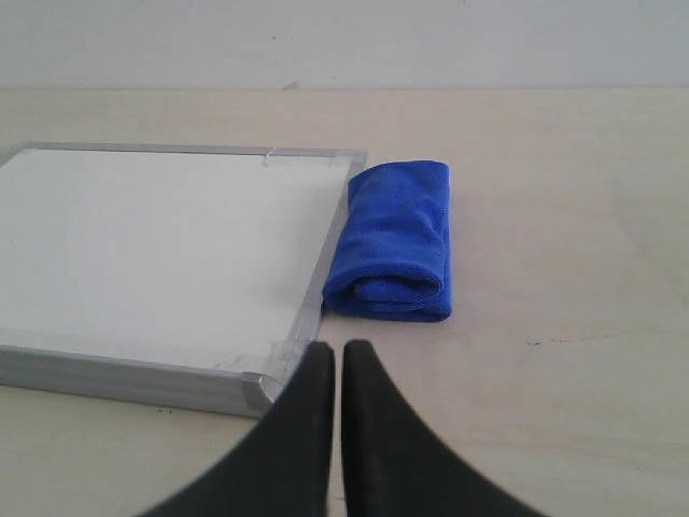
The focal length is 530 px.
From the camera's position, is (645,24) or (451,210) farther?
(645,24)

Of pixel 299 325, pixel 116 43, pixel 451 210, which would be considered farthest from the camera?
pixel 116 43

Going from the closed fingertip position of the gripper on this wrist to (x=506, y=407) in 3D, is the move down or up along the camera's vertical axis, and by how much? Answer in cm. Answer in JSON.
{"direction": "down", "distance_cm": 6.4}

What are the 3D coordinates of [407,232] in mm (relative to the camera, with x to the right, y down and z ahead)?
(47, -3, 382)

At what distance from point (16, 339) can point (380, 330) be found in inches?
9.76

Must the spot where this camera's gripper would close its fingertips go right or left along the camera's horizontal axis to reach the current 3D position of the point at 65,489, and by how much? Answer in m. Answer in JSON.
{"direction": "left", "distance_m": 0.145}

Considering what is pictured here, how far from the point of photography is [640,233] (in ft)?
1.335

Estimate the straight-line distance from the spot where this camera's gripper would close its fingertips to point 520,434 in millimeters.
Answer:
202

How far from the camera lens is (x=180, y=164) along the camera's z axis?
552mm

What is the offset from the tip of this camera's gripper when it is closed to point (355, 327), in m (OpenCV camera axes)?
(0.009, 0.030, 0.234)

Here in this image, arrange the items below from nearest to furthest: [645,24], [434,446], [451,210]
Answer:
[434,446] < [451,210] < [645,24]

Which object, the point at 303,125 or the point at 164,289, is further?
the point at 303,125

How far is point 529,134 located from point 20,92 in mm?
696

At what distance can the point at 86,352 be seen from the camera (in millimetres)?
349

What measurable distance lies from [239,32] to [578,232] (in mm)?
469

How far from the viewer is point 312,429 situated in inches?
3.15

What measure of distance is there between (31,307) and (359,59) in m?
0.450

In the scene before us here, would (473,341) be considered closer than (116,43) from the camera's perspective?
Yes

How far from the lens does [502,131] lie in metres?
0.556

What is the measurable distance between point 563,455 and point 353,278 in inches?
6.01

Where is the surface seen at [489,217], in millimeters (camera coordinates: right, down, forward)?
(121, -15, 439)

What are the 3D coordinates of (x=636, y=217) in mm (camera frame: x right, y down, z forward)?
(233, -15, 424)

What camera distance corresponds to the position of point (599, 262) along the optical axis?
385 millimetres

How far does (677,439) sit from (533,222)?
0.194 meters

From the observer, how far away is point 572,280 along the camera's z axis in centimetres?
37.2

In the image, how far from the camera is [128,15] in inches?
26.62

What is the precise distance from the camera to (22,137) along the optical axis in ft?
2.095
